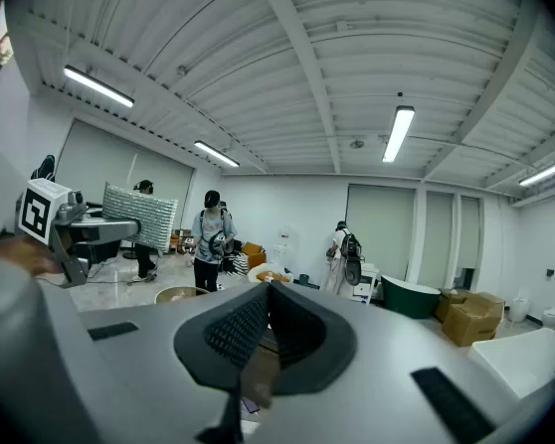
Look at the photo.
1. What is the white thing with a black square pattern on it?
It is a fiducial marker tag.
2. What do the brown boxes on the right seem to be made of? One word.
Cardboard
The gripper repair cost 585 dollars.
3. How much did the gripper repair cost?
The gripper repair cost 585 dollars.
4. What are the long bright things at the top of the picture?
They are ceiling lights.
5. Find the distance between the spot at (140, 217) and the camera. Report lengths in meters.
0.18
